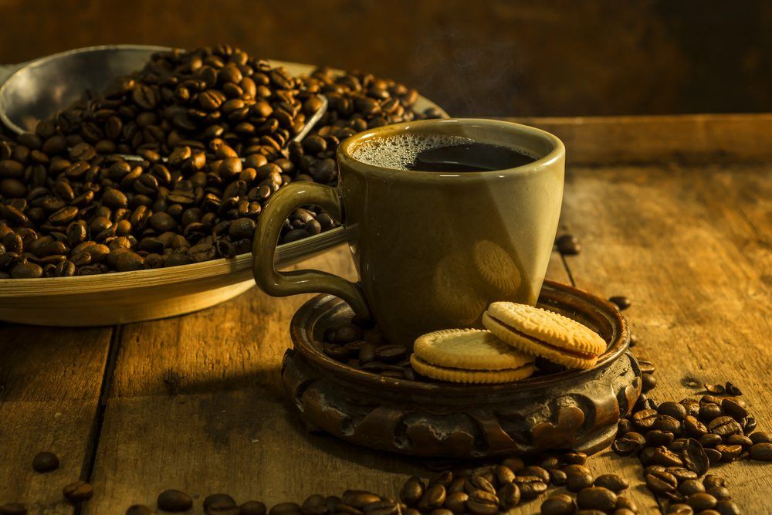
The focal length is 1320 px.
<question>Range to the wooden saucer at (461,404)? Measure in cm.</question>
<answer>46.1 centimeters</answer>
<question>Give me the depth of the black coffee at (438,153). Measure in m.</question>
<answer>0.523 meters</answer>
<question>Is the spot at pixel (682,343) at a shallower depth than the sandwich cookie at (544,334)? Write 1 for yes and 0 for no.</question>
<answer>0</answer>
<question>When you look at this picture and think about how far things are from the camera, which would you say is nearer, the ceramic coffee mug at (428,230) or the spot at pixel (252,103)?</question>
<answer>the ceramic coffee mug at (428,230)</answer>
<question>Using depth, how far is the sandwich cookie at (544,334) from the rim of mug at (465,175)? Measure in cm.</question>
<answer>6.3 centimeters</answer>
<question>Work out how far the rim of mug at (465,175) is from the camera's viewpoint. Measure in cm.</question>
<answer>46.6 centimeters</answer>
